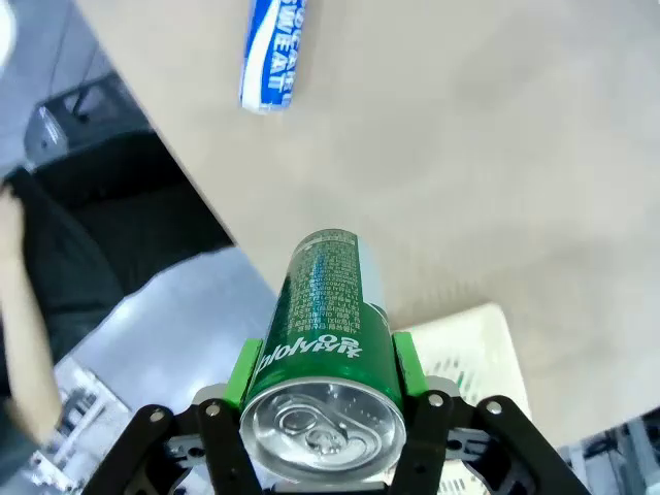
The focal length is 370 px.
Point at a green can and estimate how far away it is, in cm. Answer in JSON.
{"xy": [326, 356], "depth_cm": 10.5}
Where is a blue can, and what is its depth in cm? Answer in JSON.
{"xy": [275, 54], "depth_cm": 30.2}
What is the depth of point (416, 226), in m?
0.40
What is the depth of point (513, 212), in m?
0.36
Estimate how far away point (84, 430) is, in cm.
249.2
